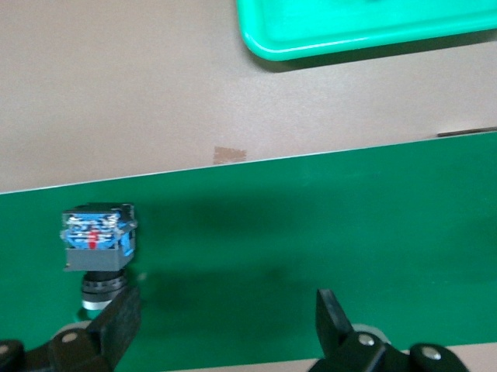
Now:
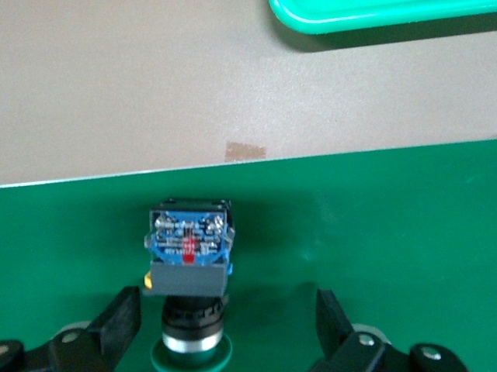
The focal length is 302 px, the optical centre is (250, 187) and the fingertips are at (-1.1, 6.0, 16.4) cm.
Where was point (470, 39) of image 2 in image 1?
[408, 58]
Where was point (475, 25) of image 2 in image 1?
[411, 48]
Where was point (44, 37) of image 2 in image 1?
[65, 66]
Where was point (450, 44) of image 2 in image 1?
[392, 62]
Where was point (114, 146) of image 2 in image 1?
[124, 154]
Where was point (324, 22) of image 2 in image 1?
[285, 52]
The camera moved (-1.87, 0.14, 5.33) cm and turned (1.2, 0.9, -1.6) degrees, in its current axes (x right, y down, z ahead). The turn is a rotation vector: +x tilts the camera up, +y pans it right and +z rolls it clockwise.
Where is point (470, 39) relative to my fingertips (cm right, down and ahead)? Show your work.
In image 1: (408, 58)
Lens distortion: small
Without the rotation = (408, 58) rotated by (-1.2, -0.9, 1.6) degrees = (404, 71)
Parallax in x = 404 - 470 = -66 px
Pixels from centre = 404 - 250 = 154 px
Depth = (focal length * move right - pixels from centre * move ahead) / parallax = (302 * (-1.87) - 154 * 5.33) / (-66) = (-564.74 - 820.82) / (-66) = -1385.56 / (-66) = 21.0 cm
Right of the camera ≈ 15.5 cm
Down from the camera ≈ -10.5 cm
From the fingertips = (right, down, depth) - fingertips = (15.5, -10.5, 21.0) - (-1.1, 6.0, 16.4) = (16.6, -16.5, 4.6) cm
Between the fingers? no
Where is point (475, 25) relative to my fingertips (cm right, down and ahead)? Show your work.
In image 1: (411, 48)
Lens distortion: small
Without the rotation = (411, 48) rotated by (-1.2, -0.9, 1.6) degrees = (407, 61)
Parallax in x = 407 - 475 = -68 px
Pixels from centre = 407 - 250 = 157 px
Depth = (focal length * move right - pixels from centre * move ahead) / parallax = (302 * (-1.87) - 157 * 5.33) / (-68) = (-564.74 - 836.81) / (-68) = -1401.55 / (-68) = 20.6 cm
Right of the camera ≈ 15.5 cm
Down from the camera ≈ -11.2 cm
From the fingertips = (right, down, depth) - fingertips = (15.5, -11.2, 20.6) - (-1.1, 6.0, 16.4) = (16.6, -17.2, 4.2) cm
Between the fingers? no
